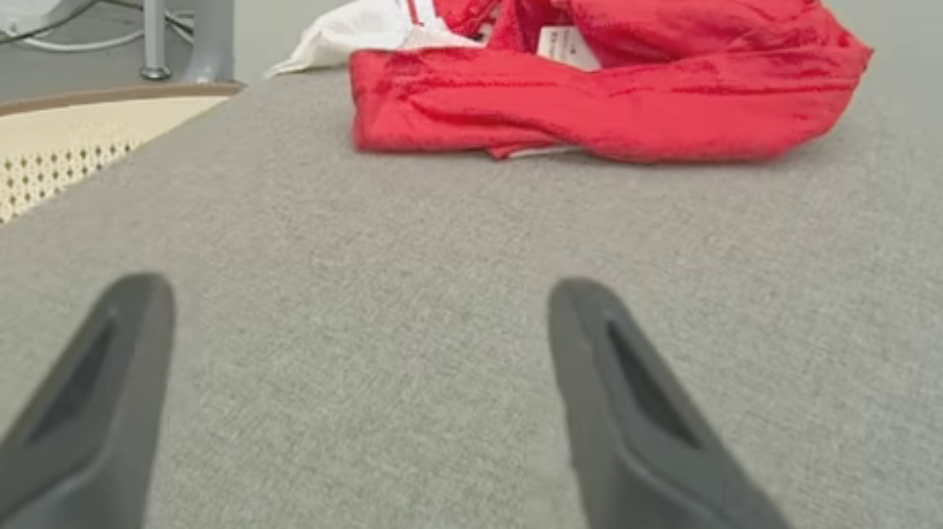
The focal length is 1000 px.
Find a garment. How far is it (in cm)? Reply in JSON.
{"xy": [611, 68], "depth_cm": 40.0}
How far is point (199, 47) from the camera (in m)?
1.114
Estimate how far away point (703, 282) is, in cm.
31.4
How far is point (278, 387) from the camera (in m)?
0.271
